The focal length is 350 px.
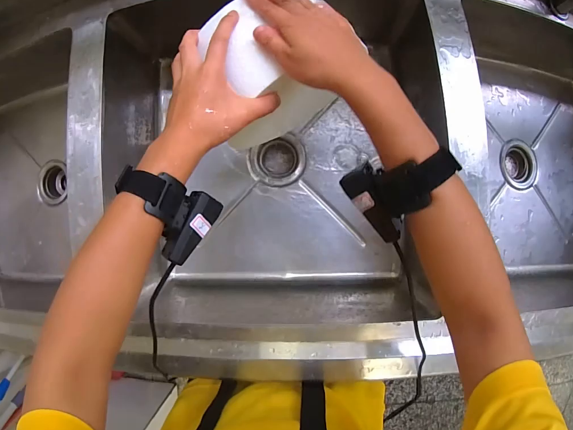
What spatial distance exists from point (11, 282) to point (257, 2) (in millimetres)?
888

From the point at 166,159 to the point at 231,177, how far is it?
0.43m

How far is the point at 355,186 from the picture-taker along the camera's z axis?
0.30m

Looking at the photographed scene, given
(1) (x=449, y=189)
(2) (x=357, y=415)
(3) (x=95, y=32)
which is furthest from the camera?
(3) (x=95, y=32)

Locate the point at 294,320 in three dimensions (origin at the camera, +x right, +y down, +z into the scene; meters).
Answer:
(0.013, 0.149, 0.482)

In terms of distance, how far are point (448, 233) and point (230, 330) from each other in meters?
0.33

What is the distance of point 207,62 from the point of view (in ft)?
0.93

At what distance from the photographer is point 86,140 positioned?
453 mm

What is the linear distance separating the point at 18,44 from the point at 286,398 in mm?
769

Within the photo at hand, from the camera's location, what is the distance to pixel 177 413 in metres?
0.46

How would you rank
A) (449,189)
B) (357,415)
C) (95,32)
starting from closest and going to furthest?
(449,189)
(357,415)
(95,32)

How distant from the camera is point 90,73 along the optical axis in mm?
447

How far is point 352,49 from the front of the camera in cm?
26.1

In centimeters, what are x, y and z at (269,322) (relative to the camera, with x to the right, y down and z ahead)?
(-2.2, 15.1, 47.9)

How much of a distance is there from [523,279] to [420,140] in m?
0.60

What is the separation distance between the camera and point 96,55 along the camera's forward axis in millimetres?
446

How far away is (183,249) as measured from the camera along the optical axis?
304 millimetres

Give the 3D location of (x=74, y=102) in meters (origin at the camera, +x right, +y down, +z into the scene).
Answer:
(-0.316, -0.184, 0.449)

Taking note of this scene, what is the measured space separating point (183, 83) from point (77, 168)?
27.6cm

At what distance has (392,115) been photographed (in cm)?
24.3

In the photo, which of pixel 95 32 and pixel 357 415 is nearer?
pixel 357 415

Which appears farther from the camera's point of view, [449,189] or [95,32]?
[95,32]

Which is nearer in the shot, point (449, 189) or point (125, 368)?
point (449, 189)
